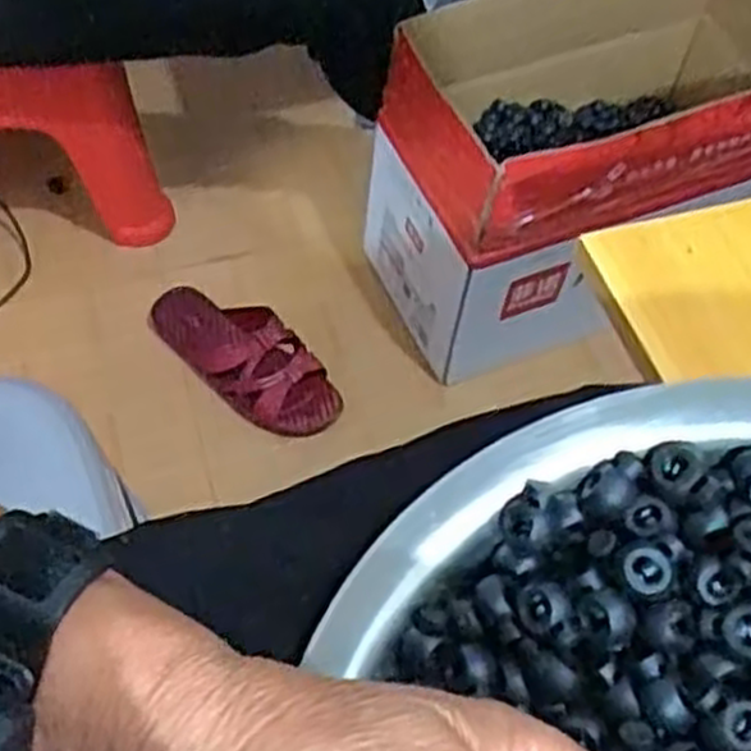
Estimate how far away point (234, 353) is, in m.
0.996
